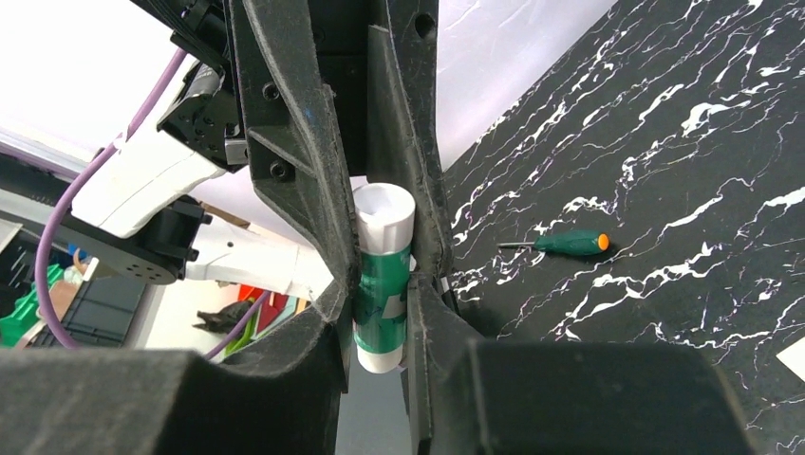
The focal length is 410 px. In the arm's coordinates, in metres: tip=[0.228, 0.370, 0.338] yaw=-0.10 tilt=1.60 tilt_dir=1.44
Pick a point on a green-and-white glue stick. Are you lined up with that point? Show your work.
Green-and-white glue stick: at (383, 201)
Spot straight below the gripper: (381, 280)
Gap right in the picture: about 0.031 m
Gap up in the picture: about -0.001 m
Picture right, in the arm's axes = (cos(yaw), sin(yaw)) = (cos(-0.10), sin(-0.10)) = (0.995, -0.100)
Picture up, in the arm's axes = (-sin(yaw), cos(yaw)) = (0.100, 0.995)
Move = gap right * picture right + gap up * picture up = 0.031 * (0.995, -0.100) + (-0.001) * (0.100, 0.995) = (0.031, -0.004) m
Goal = tip + move = (0.228, 0.370) + (0.031, -0.004) = (0.259, 0.366) m
Distance to move = sqrt(0.031^2 + (-0.004)^2) = 0.031 m
Lined up (within 0.02 m)? 0.031 >= 0.02, so no
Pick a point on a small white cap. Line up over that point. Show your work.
Small white cap: at (378, 364)
Spot straight below the gripper: (381, 280)
Gap right in the picture: about -0.019 m
Gap up in the picture: about -0.021 m
Picture right, in the arm's axes = (cos(yaw), sin(yaw)) = (cos(-0.10), sin(-0.10)) = (0.995, -0.100)
Picture up, in the arm's axes = (-sin(yaw), cos(yaw)) = (0.100, 0.995)
Move = gap right * picture right + gap up * picture up = -0.019 * (0.995, -0.100) + (-0.021) * (0.100, 0.995) = (-0.021, -0.019) m
Goal = tip + move = (0.228, 0.370) + (-0.021, -0.019) = (0.207, 0.351) m
Distance to move = sqrt((-0.021)^2 + (-0.019)^2) = 0.028 m
Lined up before moving (within 0.02 m)? 0.028 >= 0.02, so no
